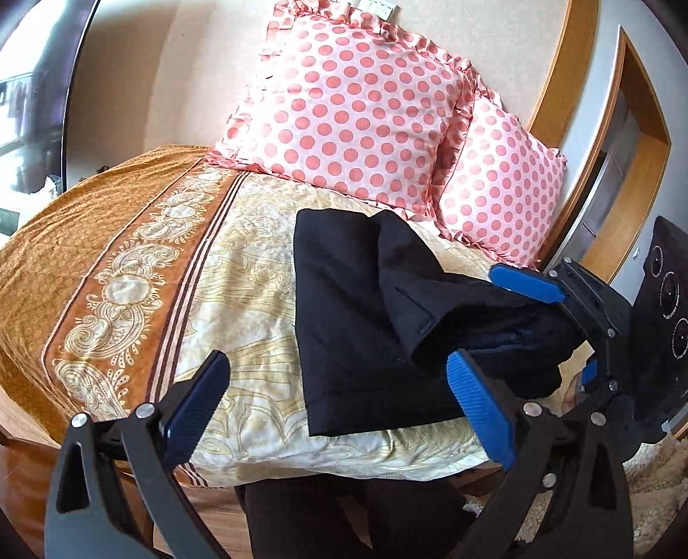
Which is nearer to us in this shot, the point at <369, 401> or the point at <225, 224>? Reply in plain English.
The closer one is the point at <369, 401>.
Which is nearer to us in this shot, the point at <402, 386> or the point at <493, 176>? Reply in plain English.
The closer one is the point at <402, 386>.
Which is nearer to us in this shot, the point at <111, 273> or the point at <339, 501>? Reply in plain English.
The closer one is the point at <111, 273>.
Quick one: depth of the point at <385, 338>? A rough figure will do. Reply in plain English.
Close to 19 cm.
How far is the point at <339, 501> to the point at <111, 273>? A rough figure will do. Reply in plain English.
It comes to 45 cm.
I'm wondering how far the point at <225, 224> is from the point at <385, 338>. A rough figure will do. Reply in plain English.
Roughly 24 cm in a straight line.
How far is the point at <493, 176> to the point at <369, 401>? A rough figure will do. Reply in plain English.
Around 61 cm, point to point.
